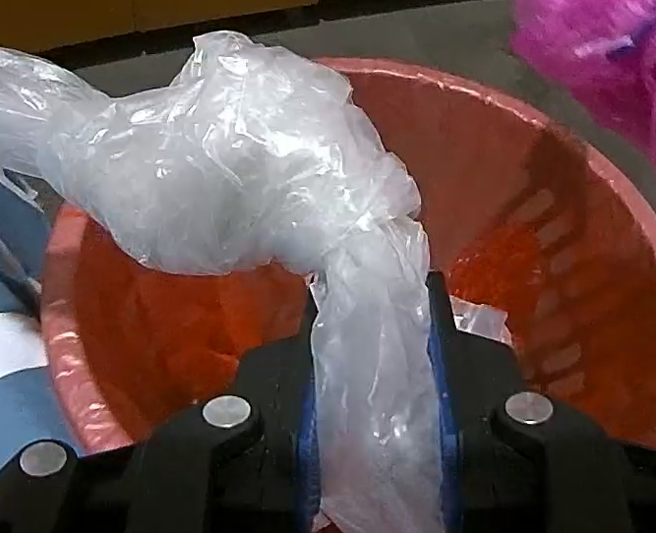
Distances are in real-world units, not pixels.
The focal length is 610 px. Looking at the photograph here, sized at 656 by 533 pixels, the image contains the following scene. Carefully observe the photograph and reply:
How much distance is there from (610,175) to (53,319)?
26.2cm

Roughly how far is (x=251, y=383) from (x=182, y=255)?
0.129 ft

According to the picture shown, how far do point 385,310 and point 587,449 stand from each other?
44 mm

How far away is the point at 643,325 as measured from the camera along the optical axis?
24.8 centimetres

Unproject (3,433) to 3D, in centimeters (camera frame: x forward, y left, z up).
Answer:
(18.4, 11.2, -6.3)

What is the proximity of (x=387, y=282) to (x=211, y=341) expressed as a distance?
11.61 inches

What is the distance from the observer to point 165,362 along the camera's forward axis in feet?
1.046

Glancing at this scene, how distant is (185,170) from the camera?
11.1 cm

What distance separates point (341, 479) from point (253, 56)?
0.273 feet

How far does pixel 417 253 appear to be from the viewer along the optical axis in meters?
0.110

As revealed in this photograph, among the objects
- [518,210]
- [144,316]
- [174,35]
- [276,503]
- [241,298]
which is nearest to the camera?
[276,503]

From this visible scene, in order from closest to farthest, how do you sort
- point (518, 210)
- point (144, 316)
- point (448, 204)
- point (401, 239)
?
point (401, 239) < point (144, 316) < point (518, 210) < point (448, 204)

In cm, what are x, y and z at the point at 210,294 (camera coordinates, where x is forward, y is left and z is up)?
(36.3, 7.1, -1.8)

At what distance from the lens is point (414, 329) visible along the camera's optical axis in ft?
0.331

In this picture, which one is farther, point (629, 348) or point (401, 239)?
point (629, 348)

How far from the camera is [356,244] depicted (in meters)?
0.107

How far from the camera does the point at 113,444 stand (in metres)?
0.183

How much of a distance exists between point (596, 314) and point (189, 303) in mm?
222

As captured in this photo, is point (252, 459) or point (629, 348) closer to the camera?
point (252, 459)

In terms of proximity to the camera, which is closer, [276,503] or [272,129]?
[276,503]

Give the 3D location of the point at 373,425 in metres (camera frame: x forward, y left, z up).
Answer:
(0.093, -0.007, -0.025)

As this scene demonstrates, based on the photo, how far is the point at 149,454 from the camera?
2.80 inches

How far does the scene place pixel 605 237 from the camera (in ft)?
0.932
